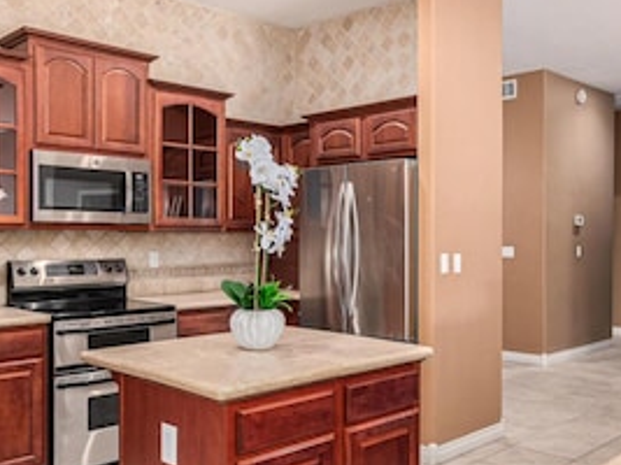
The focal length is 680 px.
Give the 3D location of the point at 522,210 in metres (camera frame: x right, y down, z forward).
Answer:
(2.14, -0.22, 6.83)

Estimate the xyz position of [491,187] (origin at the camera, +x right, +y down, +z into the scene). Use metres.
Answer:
(1.14, -0.28, 4.24)

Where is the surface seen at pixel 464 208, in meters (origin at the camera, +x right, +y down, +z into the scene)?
(0.91, -0.14, 4.02)

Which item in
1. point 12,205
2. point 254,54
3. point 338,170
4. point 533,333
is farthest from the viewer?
point 533,333

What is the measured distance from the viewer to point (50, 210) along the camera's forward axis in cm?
373

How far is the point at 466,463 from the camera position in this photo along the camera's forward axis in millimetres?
3834

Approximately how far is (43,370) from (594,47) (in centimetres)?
522

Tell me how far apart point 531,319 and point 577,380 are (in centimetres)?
86

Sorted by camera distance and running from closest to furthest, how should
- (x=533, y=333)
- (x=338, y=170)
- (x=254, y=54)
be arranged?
1. (x=338, y=170)
2. (x=254, y=54)
3. (x=533, y=333)

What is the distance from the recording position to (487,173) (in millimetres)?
4215

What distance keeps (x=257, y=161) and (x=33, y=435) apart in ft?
7.03

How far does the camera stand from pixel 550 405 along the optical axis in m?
5.19

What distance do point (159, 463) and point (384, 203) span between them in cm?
233

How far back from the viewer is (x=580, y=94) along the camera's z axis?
23.8 feet

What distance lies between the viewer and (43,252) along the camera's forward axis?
408 cm

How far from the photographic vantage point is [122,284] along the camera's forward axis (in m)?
4.31

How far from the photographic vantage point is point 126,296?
14.4 ft

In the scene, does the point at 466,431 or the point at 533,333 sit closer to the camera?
the point at 466,431

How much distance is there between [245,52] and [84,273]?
2190 millimetres

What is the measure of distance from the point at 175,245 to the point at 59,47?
1584 mm

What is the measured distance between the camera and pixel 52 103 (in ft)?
12.3

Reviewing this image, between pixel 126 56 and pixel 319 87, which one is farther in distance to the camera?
pixel 319 87

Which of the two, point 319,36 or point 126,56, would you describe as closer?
point 126,56
